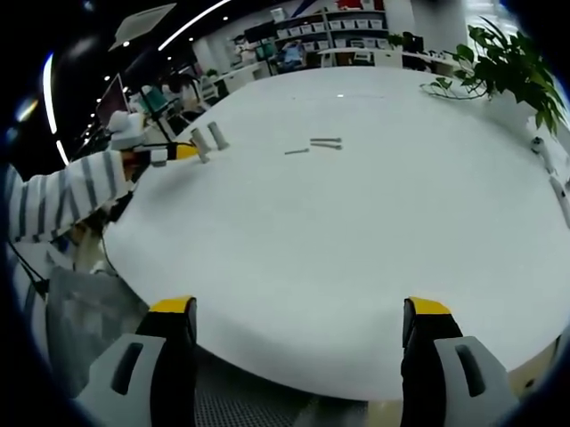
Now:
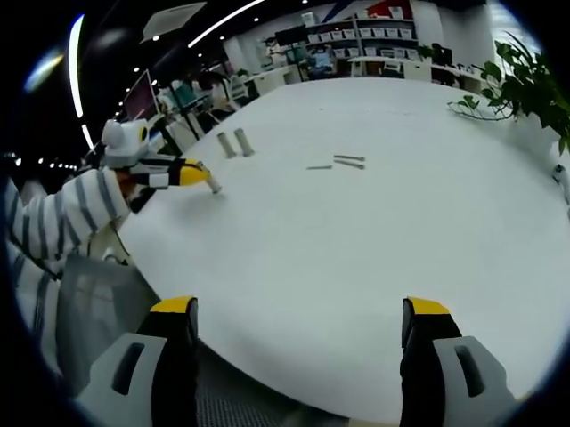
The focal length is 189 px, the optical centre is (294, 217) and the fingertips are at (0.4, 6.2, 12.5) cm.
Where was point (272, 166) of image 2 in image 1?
[249, 156]
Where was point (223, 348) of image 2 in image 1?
[220, 349]
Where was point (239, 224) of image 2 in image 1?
[222, 215]
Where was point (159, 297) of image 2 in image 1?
[147, 304]
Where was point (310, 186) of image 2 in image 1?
[289, 171]
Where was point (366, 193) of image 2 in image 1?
[347, 172]
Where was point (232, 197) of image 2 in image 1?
[212, 190]
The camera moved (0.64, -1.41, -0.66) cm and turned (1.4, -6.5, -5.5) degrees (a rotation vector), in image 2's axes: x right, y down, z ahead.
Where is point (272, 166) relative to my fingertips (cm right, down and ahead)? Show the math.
Match in image 1: (249, 156)
Lens distortion: small
With the camera's turn undone = (249, 156) rotated by (-1.4, 6.5, 5.5) degrees = (277, 159)
Parallax in y = 159 - 166 = -7 px, too small to triangulate
Estimated depth ≈ 33.6 cm
Right of the camera ≈ -4.0 cm
Down from the camera ≈ -9.3 cm
From the fingertips = (right, down, depth) - fingertips = (-4.0, -9.3, 33.6) - (0.4, 6.2, 12.5) = (-4.4, -15.5, 21.1) cm
Between the fingers? no
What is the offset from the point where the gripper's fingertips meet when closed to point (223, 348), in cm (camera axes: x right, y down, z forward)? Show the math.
Match in image 1: (220, 349)
Lens distortion: too large to triangulate
Estimated depth ≈ 15.0 cm
Right of the camera ≈ -7.3 cm
Down from the camera ≈ 13.5 cm
From the fingertips = (right, down, depth) - fingertips = (-7.3, 13.5, 15.0) - (0.4, 6.2, 12.5) = (-7.7, 7.3, 2.5) cm
Between the fingers? no
